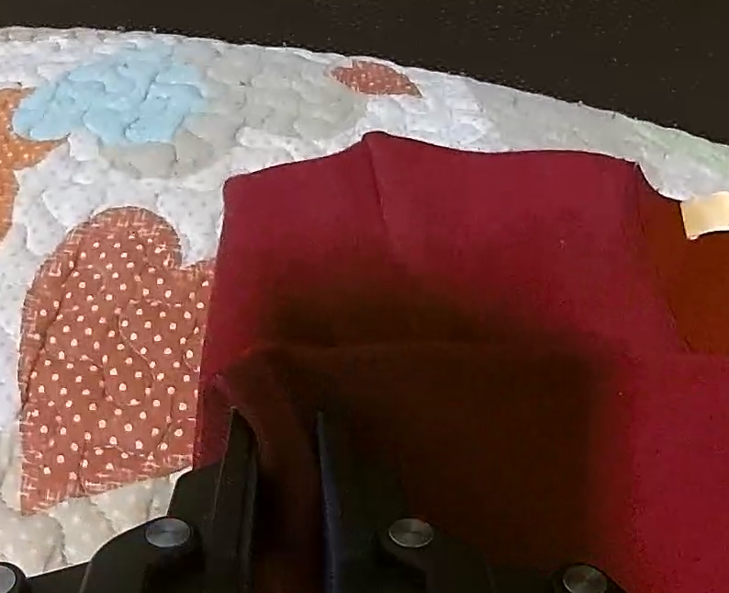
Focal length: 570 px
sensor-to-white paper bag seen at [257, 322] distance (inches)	No white paper bag in this image.
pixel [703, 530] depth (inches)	5.0
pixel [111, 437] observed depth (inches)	5.5
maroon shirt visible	Yes.
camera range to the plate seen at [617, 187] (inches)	Not in view.
